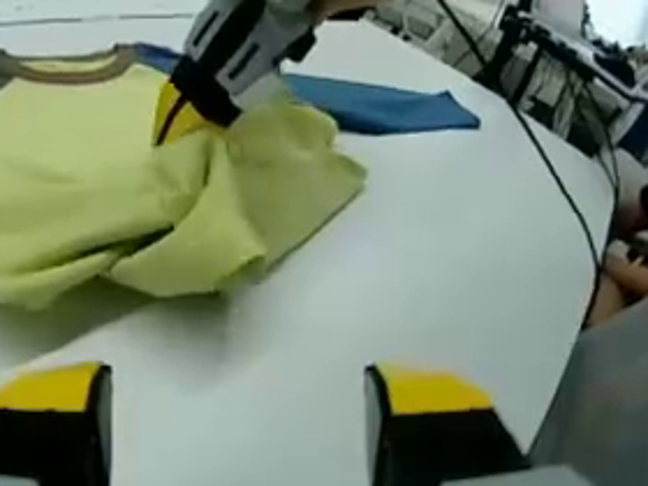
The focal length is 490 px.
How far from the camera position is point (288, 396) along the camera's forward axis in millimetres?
227

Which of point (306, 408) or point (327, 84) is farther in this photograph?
point (327, 84)

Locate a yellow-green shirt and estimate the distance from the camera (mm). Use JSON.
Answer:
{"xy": [96, 188], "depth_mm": 247}

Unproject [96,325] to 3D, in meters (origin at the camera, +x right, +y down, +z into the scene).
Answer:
(-0.105, 0.042, 0.212)

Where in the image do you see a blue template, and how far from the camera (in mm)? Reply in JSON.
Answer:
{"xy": [383, 105], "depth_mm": 543}

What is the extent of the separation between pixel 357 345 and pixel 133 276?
127 mm

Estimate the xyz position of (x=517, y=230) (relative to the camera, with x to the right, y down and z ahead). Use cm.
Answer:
(18.7, -0.7, 44.7)

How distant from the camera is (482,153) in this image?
56.5 centimetres

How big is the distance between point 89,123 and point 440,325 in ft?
0.912

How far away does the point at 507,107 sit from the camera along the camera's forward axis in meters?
0.793

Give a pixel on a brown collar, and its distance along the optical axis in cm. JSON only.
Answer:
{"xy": [61, 75], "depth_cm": 34.4}

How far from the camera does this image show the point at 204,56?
0.276 m

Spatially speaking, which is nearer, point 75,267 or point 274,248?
point 75,267

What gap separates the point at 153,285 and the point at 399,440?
16.0 centimetres

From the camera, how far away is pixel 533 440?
26.1 centimetres

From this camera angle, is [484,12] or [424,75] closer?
[424,75]

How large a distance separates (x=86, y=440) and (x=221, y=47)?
0.823 ft

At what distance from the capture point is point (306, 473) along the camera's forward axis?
0.200 m

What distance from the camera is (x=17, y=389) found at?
0.089 meters

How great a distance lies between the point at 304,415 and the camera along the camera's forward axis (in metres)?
0.223
